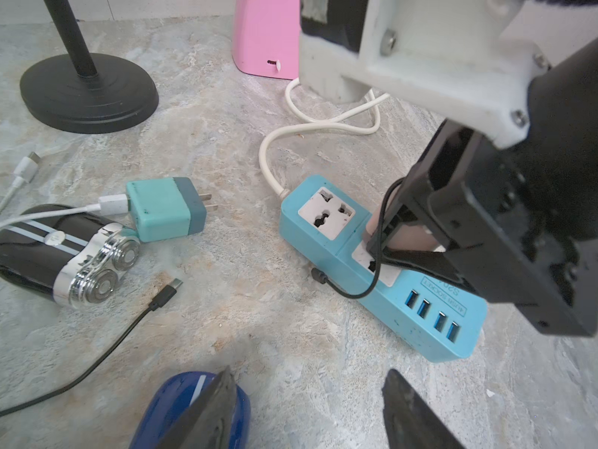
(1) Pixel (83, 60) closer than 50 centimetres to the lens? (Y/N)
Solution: Y
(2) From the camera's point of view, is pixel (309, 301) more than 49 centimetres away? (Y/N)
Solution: N
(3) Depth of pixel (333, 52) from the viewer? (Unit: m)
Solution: 0.093
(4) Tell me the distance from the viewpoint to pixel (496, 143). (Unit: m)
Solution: 0.078
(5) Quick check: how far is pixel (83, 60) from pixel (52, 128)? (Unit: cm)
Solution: 6.8
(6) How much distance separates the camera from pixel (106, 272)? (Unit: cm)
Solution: 16.6
